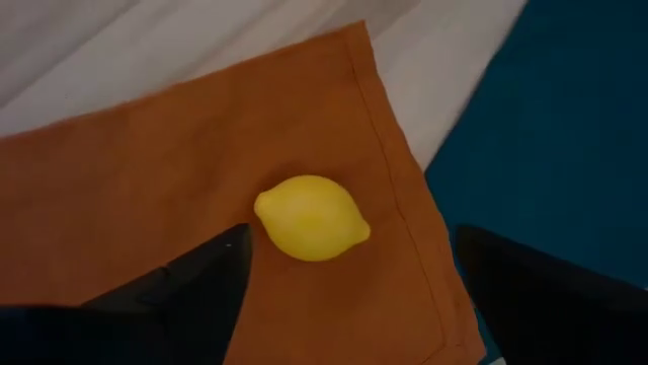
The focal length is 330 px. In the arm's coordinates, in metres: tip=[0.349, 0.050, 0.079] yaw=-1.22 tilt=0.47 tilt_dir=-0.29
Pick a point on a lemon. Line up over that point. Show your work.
Lemon: pixel (311, 217)
Spot straight below the gripper: (316, 228)
Error right in the picture ~ -0.002 m
Error up in the picture ~ 0.005 m
Picture right, in the arm's axes = (cos(yaw), sin(yaw)) = (cos(-1.22), sin(-1.22)) = (0.344, -0.939)
Picture up, in the arm's axes = (-sin(yaw), cos(yaw)) = (0.939, 0.344)
Move = error right * picture right + error up * picture up = -0.002 * (0.344, -0.939) + 0.005 * (0.939, 0.344) = (0.004, 0.004) m
Target = tip + move = (0.349, 0.050) + (0.004, 0.004) = (0.353, 0.054) m
Length of the move = sqrt(0.004**2 + 0.004**2) = 0.006 m
Lined up to begin with (within 0.02 m)? 0.006 < 0.02, so yes
